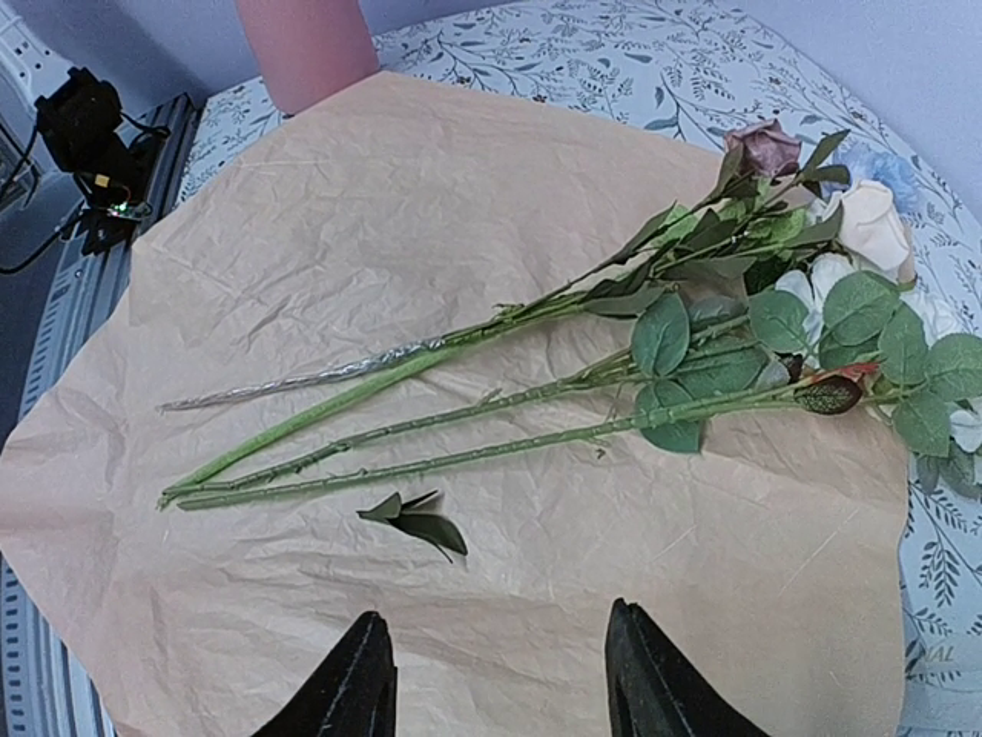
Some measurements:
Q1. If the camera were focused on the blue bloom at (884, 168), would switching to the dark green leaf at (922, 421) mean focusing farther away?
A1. No

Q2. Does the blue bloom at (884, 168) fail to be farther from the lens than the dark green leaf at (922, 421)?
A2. No

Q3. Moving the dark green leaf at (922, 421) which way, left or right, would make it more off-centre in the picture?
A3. Right

